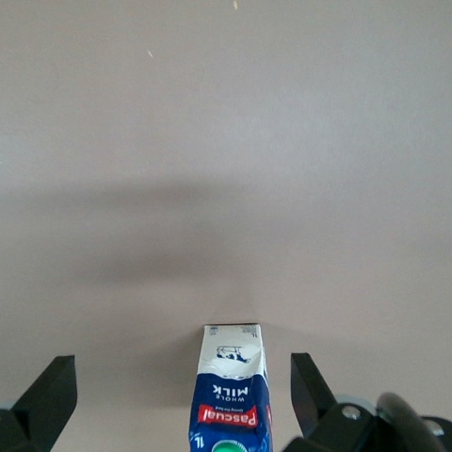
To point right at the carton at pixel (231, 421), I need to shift 0.033 m right and 0.133 m down.
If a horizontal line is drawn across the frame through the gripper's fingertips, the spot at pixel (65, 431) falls below it.
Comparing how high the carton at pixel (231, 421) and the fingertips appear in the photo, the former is lower.
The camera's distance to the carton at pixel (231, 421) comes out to 0.326 m.
